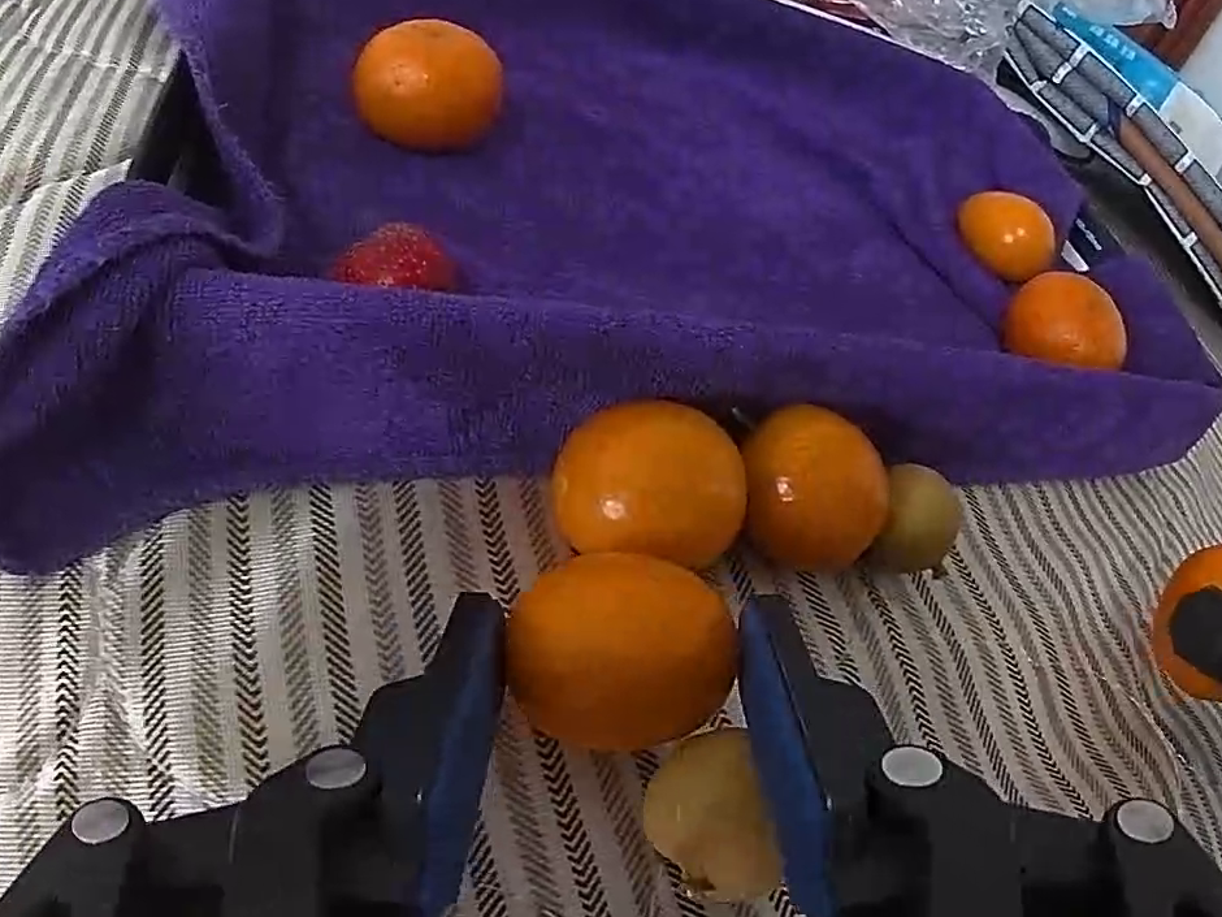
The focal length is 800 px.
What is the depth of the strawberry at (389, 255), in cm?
15.7
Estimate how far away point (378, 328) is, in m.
0.12
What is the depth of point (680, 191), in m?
0.23
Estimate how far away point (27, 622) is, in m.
0.10
